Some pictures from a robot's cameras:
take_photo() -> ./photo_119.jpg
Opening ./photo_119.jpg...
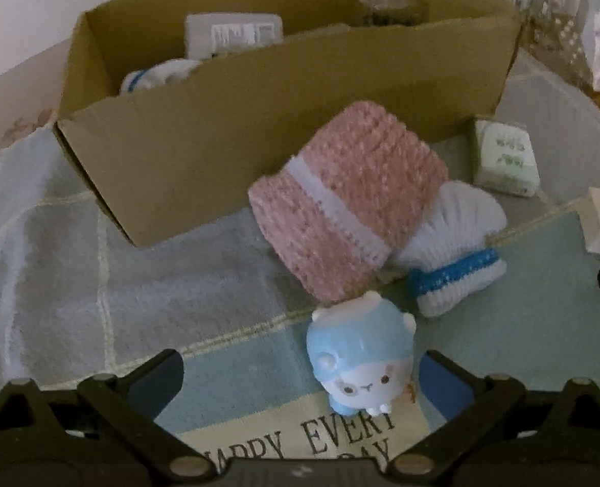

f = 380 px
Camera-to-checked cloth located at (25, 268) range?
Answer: Relative to the camera, the checked cloth located at (25, 268) sits at a depth of 22.1 cm.
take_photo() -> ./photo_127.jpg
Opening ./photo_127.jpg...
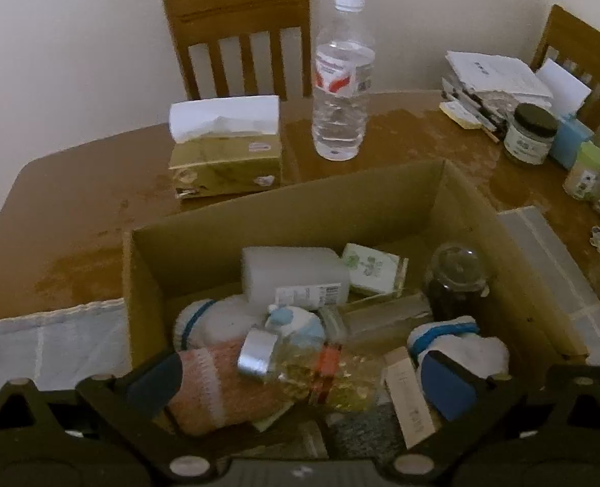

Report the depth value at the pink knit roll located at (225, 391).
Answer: The pink knit roll located at (225, 391) lies at roughly 24.3 cm from the camera.
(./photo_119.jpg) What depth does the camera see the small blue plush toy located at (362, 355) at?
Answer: Along the camera's viewing axis, the small blue plush toy located at (362, 355) is 14.1 cm out.
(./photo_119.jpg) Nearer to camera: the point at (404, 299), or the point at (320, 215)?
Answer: Of the two, the point at (404, 299) and the point at (320, 215), the one nearest the camera is the point at (320, 215).
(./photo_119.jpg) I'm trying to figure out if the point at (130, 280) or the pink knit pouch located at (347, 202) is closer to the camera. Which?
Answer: Between the point at (130, 280) and the pink knit pouch located at (347, 202), the lens is nearest to the pink knit pouch located at (347, 202).
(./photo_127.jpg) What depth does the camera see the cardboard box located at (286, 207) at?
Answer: The distance between the lens and the cardboard box located at (286, 207) is 31.4 cm.
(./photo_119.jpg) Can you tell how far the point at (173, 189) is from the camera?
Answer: Measured from the camera, the point at (173, 189) is 20.1 cm away.
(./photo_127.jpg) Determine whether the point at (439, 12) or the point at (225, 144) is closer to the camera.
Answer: Between the point at (225, 144) and the point at (439, 12), the nearer to the camera turns out to be the point at (225, 144).
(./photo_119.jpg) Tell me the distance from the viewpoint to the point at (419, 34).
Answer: The estimated depth of the point at (419, 34) from the camera is 17.5 cm.
